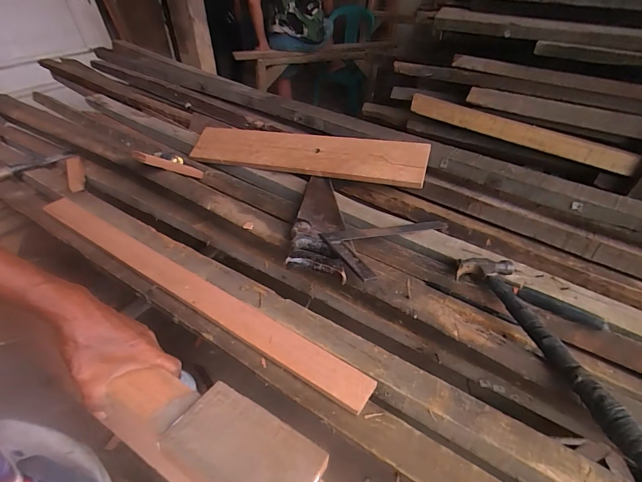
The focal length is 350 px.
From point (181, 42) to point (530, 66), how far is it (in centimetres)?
113.5

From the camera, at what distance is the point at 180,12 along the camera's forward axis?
116.7cm

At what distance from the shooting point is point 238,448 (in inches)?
13.66

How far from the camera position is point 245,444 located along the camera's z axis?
351 millimetres

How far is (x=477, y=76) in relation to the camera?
1028 millimetres

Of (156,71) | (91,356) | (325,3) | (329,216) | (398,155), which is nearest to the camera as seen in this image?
(91,356)

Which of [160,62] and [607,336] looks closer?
[607,336]

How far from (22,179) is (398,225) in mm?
939

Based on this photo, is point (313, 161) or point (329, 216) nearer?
point (329, 216)

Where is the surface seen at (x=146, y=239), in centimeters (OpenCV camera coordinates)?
(-35.0, -0.3, 71.0)

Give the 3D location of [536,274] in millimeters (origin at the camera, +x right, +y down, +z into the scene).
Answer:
(355, 55, 583)

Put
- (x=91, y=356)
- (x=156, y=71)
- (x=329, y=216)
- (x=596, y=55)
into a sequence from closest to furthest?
(x=91, y=356), (x=329, y=216), (x=596, y=55), (x=156, y=71)

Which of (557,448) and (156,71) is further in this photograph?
(156,71)

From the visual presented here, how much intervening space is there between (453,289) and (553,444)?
0.232 meters

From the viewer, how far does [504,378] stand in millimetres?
468

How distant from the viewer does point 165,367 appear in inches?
16.50

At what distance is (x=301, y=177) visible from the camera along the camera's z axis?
833mm

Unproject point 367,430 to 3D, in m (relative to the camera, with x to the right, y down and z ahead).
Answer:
(0.059, 0.242, 0.452)

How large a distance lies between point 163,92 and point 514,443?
4.514 ft

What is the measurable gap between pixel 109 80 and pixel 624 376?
1.703 meters

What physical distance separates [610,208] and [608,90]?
1.644ft

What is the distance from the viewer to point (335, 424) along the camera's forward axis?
1.506ft

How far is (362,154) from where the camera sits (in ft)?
2.548
